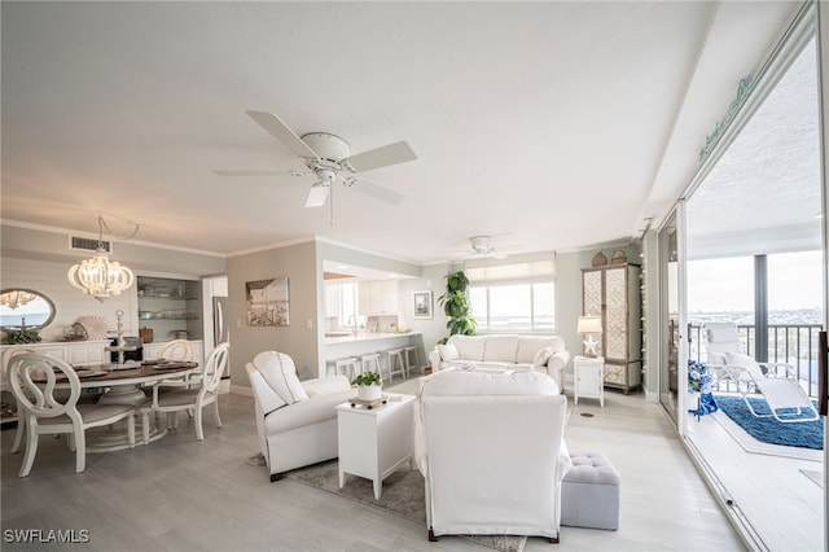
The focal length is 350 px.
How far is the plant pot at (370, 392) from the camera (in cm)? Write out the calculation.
Opposite edges: (356, 393), (382, 391)
Physical size ≈ 20.2 cm
Apparent size = √((382 - 356)² + (393 - 391)²) = 26 px
Depth = focal length · physical size / apparent size = 350 · 20.2 / 26 = 271.9 cm
